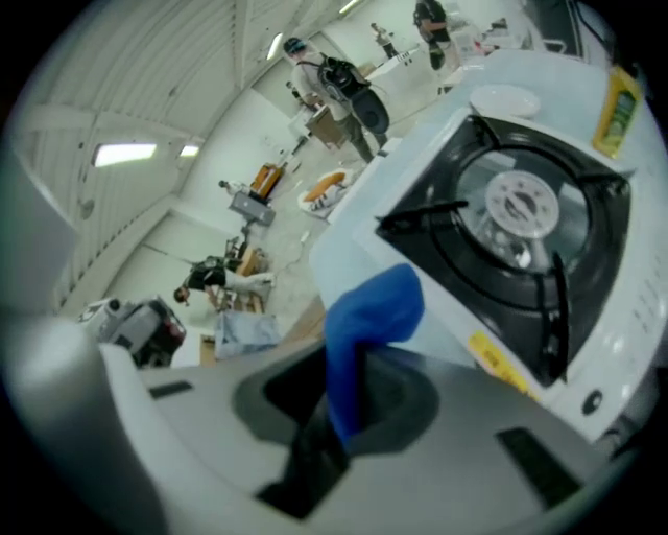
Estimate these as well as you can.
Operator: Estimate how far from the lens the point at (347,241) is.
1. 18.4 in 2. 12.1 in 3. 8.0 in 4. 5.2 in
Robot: 2
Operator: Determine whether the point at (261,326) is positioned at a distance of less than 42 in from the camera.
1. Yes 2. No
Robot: 2
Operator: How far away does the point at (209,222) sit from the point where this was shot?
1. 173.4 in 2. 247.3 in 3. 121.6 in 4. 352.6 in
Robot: 1
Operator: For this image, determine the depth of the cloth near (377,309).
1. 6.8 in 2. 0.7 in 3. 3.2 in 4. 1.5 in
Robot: 3
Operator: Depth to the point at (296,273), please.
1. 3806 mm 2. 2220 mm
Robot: 2
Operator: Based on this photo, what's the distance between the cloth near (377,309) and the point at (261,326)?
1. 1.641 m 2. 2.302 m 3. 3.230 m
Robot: 2
